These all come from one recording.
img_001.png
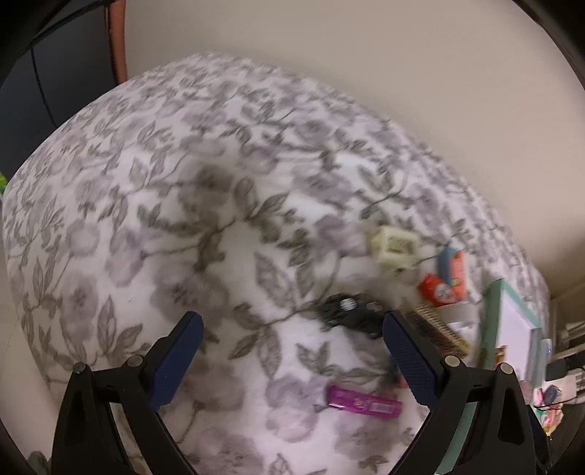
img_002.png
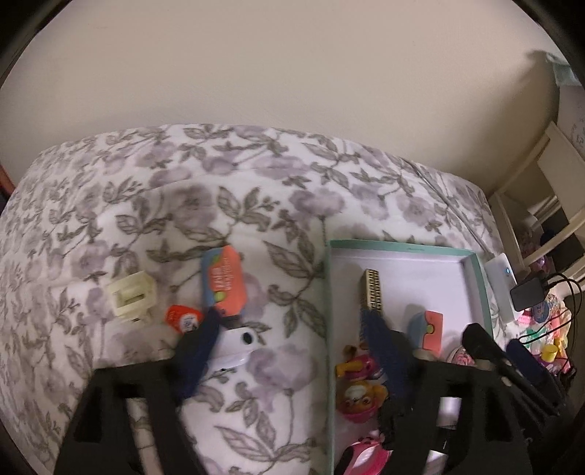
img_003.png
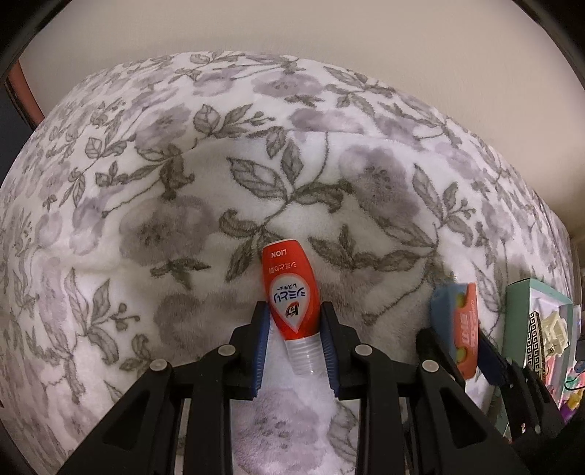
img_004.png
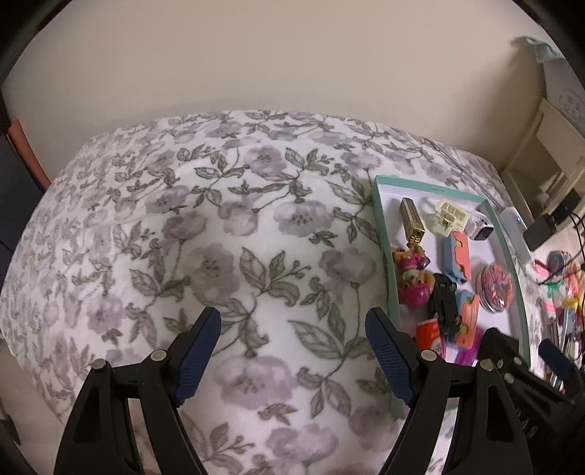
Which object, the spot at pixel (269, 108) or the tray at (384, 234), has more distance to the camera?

the spot at pixel (269, 108)

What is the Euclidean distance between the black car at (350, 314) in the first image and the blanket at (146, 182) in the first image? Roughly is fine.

around 0.26 metres

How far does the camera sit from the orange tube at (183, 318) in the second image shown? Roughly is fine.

around 0.17 metres

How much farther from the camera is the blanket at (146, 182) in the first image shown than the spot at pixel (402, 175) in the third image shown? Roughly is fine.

0.05 metres

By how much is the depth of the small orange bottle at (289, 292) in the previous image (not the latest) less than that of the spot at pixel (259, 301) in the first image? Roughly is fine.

0.08 metres

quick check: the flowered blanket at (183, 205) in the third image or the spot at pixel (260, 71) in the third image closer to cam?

the flowered blanket at (183, 205) in the third image

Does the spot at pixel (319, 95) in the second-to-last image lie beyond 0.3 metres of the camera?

no

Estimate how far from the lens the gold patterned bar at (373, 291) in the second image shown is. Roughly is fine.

around 0.20 metres

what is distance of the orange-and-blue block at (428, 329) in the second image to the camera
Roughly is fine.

around 0.19 metres

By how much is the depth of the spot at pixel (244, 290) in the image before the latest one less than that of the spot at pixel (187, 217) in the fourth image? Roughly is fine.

0.15 metres

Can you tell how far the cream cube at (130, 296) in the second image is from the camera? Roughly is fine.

around 0.17 metres

